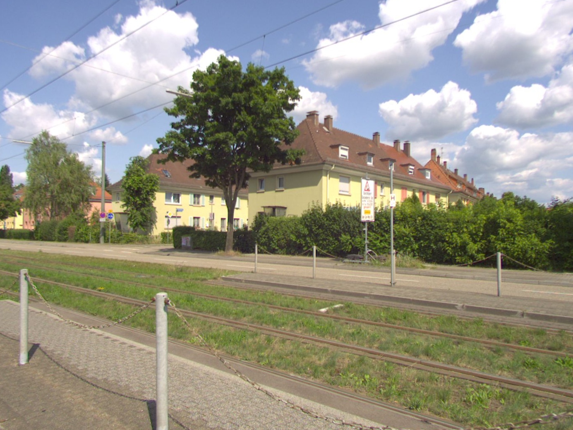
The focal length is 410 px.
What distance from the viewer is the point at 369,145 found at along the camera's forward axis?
141ft

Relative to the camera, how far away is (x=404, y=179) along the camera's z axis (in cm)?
4127

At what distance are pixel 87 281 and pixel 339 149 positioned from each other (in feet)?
83.4

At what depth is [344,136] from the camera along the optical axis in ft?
132

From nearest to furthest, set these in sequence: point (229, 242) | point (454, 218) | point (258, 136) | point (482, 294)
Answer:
point (482, 294) → point (454, 218) → point (258, 136) → point (229, 242)

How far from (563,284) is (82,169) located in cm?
6008

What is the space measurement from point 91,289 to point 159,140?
53.6 ft

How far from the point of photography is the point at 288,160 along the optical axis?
2568 centimetres

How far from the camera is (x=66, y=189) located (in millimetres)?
57186

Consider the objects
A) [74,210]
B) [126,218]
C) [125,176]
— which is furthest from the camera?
[74,210]

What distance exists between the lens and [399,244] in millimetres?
21151

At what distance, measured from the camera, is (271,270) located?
18633mm

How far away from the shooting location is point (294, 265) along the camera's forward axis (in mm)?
21034

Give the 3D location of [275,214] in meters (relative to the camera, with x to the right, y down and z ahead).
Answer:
(-0.89, -0.06, 32.41)

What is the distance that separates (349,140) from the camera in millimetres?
40470

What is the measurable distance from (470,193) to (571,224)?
5905 centimetres

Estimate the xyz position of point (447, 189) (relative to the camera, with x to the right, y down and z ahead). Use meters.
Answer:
(18.94, -2.93, 49.73)

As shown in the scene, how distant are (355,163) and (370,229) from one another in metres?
14.9

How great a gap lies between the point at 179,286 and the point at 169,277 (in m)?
2.03

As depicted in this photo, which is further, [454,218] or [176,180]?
[176,180]

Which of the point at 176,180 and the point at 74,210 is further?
the point at 74,210

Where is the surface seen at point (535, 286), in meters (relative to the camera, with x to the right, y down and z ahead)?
(8.29, 2.33, 14.26)
